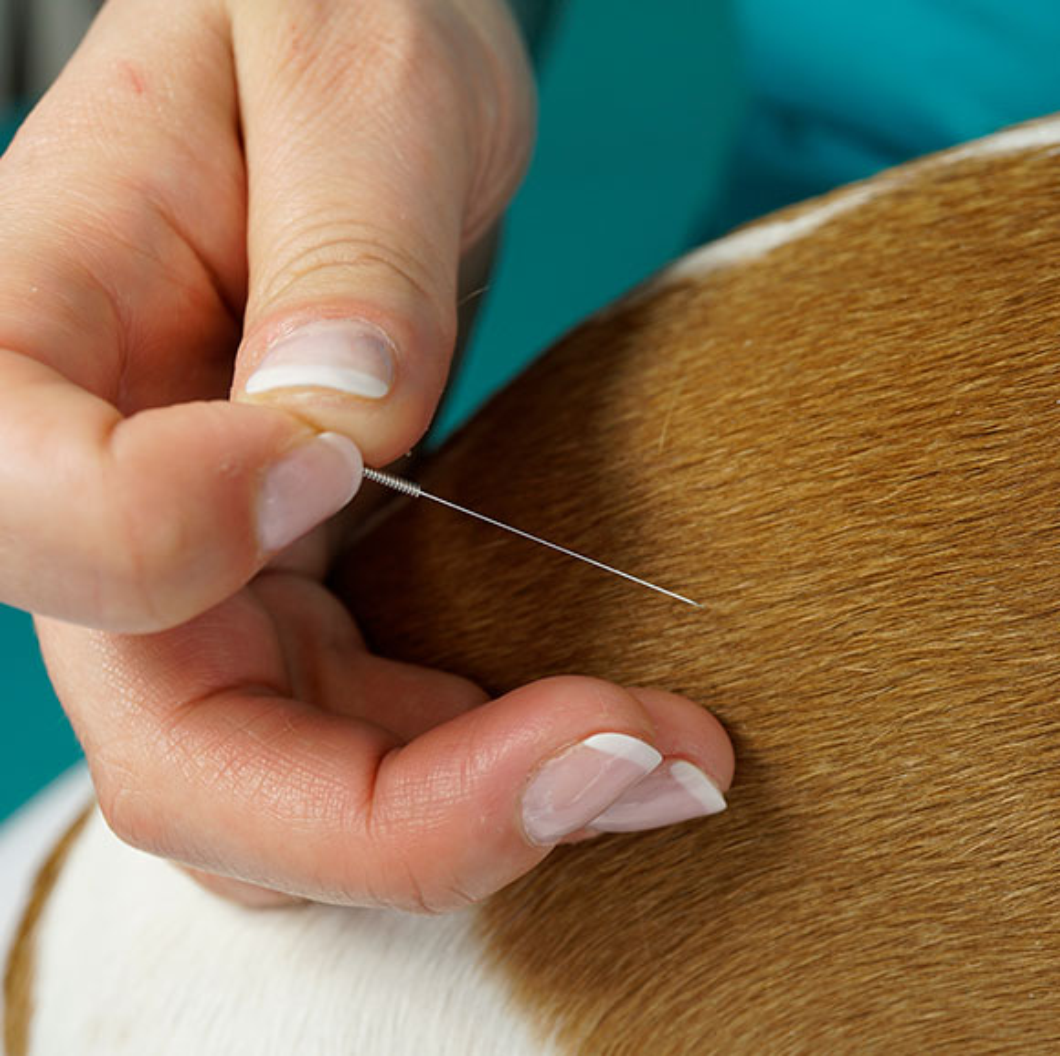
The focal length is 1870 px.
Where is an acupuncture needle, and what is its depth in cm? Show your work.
Pixel: (477, 516)
Opposite edges: (364, 472), (700, 607)
Apparent size = sqrt((700 - 364)**2 + (607 - 472)**2) = 362 px
Physical size ~ 3.1 cm
Distance = focal length * physical size / apparent size = 1870 * 3.1 / 362 = 16.0 cm
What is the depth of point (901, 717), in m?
0.15
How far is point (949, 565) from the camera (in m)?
0.15
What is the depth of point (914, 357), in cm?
15.4
